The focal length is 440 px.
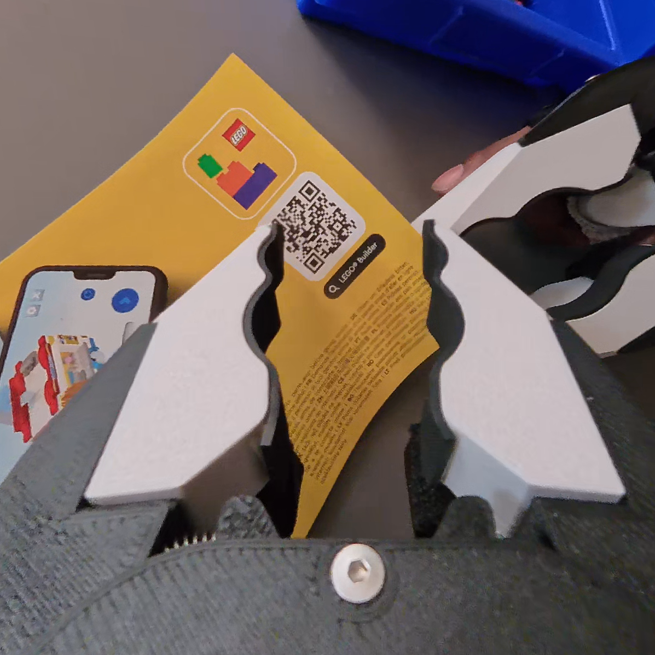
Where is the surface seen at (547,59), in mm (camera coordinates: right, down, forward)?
(121, -147, 217)

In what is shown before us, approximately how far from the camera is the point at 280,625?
0.168ft

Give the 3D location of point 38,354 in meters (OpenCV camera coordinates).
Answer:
(-0.080, 0.006, 0.131)

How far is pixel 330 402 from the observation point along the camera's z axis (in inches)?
6.77

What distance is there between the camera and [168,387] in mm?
82

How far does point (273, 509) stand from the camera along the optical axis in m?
0.156

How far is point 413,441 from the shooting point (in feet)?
0.619

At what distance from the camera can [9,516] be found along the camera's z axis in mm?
66

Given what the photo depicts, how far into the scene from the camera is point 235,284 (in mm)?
105

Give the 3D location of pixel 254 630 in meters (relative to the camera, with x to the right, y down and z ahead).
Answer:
(-0.007, 0.031, 0.051)

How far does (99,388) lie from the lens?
83 millimetres

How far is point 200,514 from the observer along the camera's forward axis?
0.229ft
